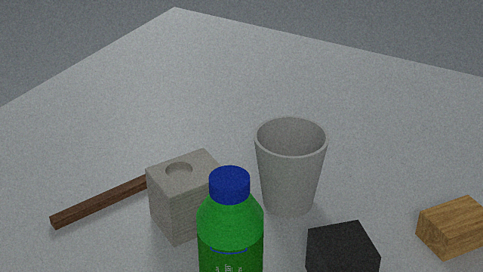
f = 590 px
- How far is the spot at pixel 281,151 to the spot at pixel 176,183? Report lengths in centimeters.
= 11.8
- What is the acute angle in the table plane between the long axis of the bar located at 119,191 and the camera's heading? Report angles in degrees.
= 52
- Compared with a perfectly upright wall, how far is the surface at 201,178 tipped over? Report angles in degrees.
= 90
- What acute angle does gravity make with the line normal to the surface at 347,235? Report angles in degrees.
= 0
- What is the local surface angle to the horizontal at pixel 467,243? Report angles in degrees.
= 90
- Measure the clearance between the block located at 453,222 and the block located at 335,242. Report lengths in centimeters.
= 6.7
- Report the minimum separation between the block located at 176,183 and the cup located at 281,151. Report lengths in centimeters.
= 3.1
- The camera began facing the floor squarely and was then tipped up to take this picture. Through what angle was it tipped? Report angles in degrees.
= 56
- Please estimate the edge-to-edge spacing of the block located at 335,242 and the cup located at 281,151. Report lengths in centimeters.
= 5.5
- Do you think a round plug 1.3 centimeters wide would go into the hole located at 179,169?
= Yes
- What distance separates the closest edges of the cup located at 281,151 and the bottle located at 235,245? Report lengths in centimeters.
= 6.2
